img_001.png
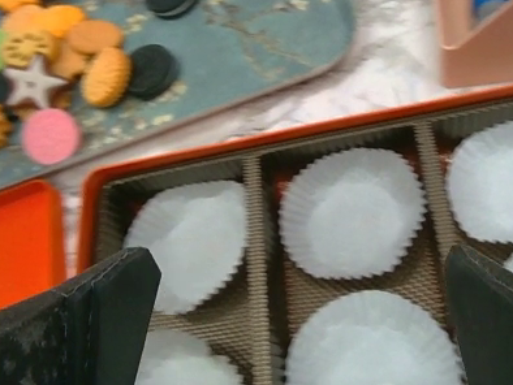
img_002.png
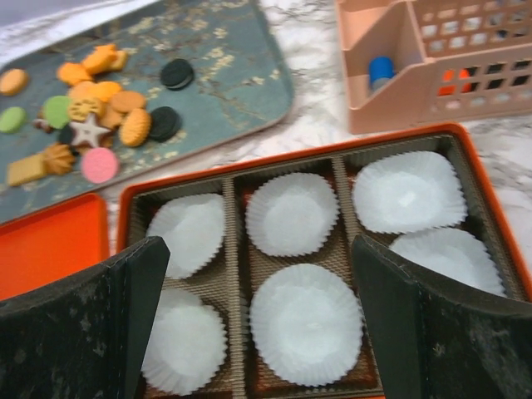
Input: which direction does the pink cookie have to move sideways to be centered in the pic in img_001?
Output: Right.
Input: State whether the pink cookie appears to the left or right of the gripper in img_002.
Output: Left.
